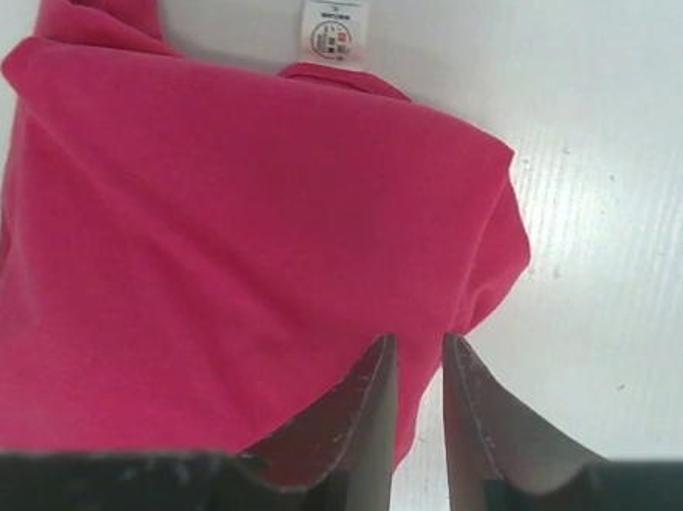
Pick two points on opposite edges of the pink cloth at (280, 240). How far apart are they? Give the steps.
Physical size ~ 19.8 cm
Edge pixels: (3, 198), (514, 277)
Apparent size = sqrt((514 - 3)**2 + (277 - 198)**2) = 517 px
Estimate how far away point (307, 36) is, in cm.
23.7
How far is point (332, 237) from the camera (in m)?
0.21
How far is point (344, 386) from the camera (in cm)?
10.7
